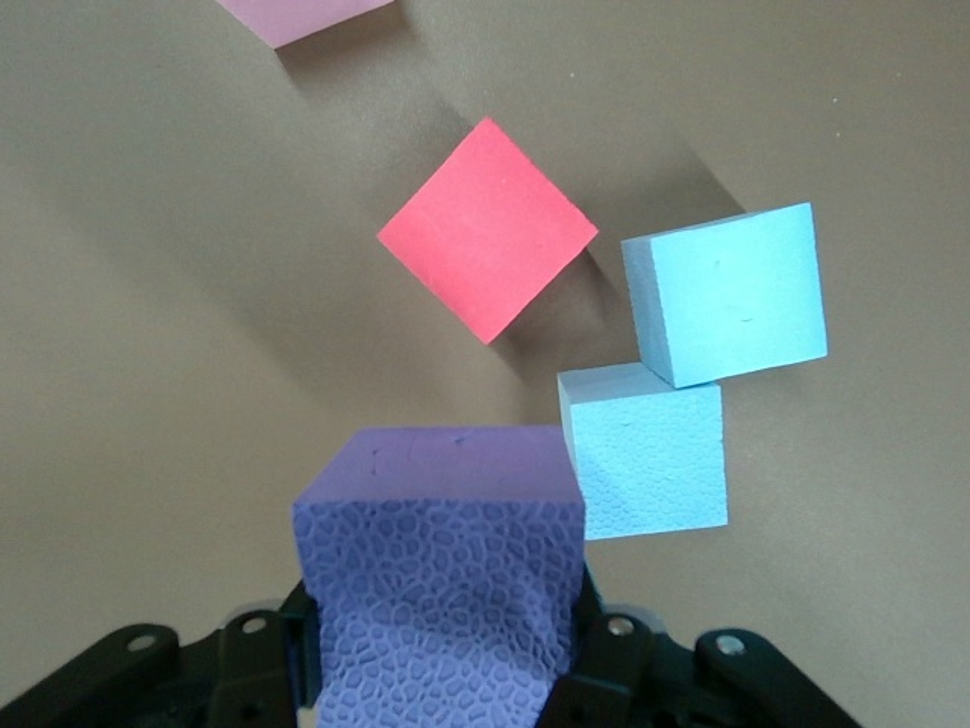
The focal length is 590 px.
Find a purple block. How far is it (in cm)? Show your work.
Pixel: (440, 534)
Endpoints: (303, 577), (581, 577)
Span in pixels = 581 - 303 = 278 px
Physical span: about 5.9 cm
Depth = focal length * physical span / span in pixels = 590 * 5.9 / 278 = 12.5 cm
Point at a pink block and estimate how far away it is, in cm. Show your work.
Pixel: (490, 231)
Endpoints: (429, 288), (542, 174)
Span in pixels = sqrt((542 - 429)^2 + (288 - 174)^2) = 161 px
Physical span: about 6.0 cm
Depth = focal length * physical span / span in pixels = 590 * 6.0 / 161 = 22.0 cm
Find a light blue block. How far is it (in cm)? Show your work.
Pixel: (725, 291)
Endpoints: (713, 222), (745, 372)
Span in pixels = sqrt((745 - 713)^2 + (372 - 222)^2) = 153 px
Physical span: about 5.9 cm
Depth = focal length * physical span / span in pixels = 590 * 5.9 / 153 = 22.8 cm
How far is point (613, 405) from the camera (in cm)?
23.4
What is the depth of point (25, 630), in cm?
33.0
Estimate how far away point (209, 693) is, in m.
0.104
